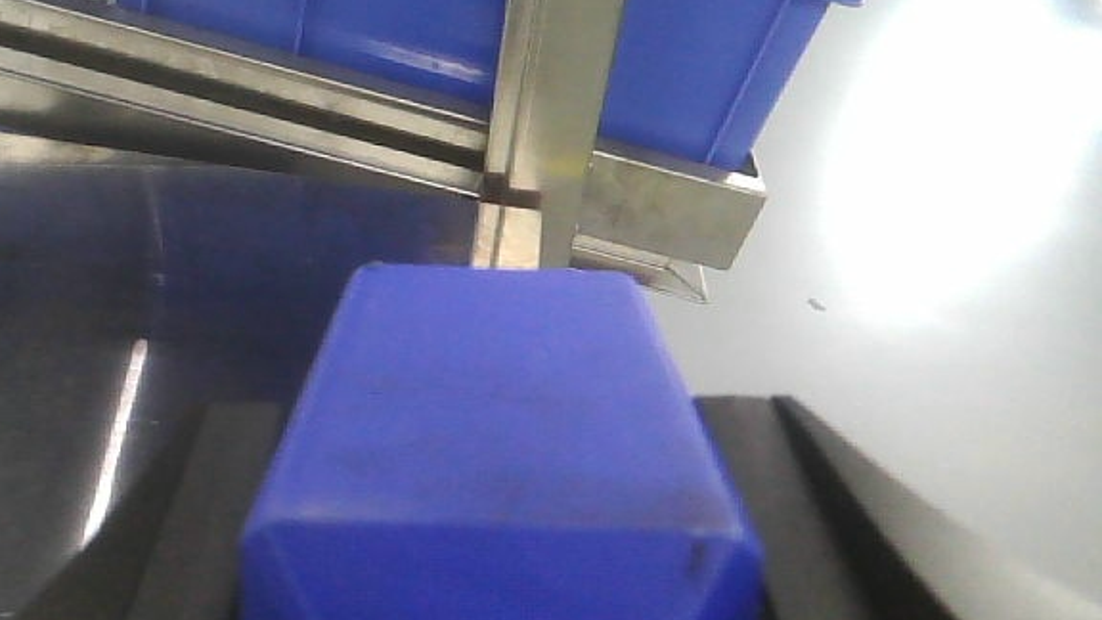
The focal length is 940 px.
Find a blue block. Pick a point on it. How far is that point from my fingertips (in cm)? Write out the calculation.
Where the fingertips would meet: pixel (490, 441), depth ≈ 12.0 cm
Blue block: pixel (496, 513), depth ≈ 7.9 cm
Ahead = object depth − fingertip depth = 7.9 − 12.0 = -4.1 cm
Right of the fingertips ≈ 0.0 cm
Down from the fingertips ≈ -0.4 cm
Total distance = √(ahead² + right² + down²) = √((-4.1)² + 0.0² + (-0.4)²) = 4.1 cm
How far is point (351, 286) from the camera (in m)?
0.133
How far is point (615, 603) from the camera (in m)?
0.075
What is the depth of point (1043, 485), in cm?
145.5
